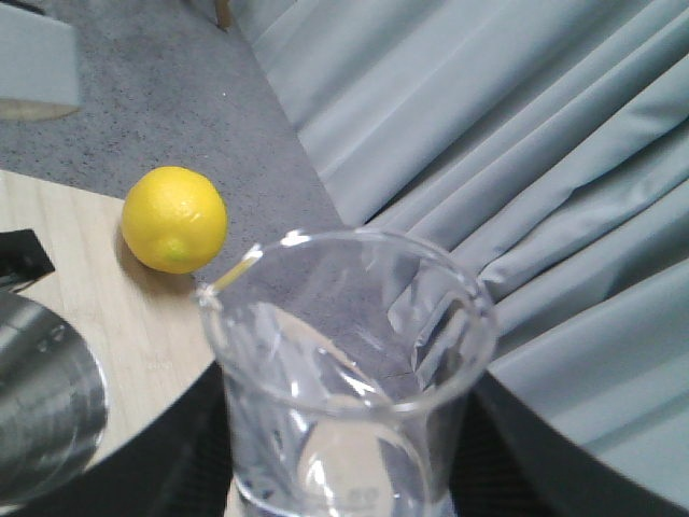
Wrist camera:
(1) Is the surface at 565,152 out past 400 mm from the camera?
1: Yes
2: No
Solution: 1
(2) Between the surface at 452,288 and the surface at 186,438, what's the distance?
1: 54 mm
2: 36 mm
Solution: 1
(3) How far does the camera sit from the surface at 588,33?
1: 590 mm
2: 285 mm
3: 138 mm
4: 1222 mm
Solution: 1
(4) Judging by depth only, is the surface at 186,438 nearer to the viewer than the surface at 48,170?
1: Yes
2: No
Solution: 1
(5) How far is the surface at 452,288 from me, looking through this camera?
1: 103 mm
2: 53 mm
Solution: 1
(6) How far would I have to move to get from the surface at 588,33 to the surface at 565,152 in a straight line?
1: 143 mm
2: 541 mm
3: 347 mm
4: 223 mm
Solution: 1
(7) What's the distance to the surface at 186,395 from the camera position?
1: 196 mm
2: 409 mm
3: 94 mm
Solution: 3
